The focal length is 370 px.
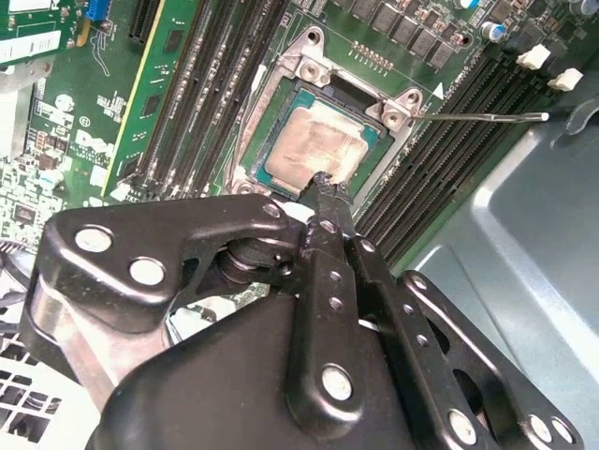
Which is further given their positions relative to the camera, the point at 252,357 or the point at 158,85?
the point at 158,85

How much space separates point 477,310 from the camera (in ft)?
0.58

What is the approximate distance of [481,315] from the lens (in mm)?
173

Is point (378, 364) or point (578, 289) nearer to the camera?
point (378, 364)

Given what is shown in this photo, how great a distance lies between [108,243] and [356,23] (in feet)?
0.47

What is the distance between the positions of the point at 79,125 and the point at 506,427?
211 millimetres

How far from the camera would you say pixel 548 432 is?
8.1 cm

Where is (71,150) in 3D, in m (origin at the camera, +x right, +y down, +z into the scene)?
(-0.119, -0.038, 0.193)

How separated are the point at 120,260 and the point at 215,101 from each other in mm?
129

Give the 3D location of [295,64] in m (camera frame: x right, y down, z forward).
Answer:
(-0.001, -0.073, 0.169)

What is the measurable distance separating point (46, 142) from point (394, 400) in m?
0.20

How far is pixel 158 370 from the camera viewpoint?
0.183ft

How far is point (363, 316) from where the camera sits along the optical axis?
10.2 centimetres

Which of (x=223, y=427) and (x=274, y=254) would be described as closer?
(x=223, y=427)

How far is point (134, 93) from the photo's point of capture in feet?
0.47

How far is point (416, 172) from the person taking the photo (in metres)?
0.20

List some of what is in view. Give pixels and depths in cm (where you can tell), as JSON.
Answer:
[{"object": "cpu", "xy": [318, 141], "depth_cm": 18.4}, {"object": "thin wire locking lever", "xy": [487, 116]}]

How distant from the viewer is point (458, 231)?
0.21 m
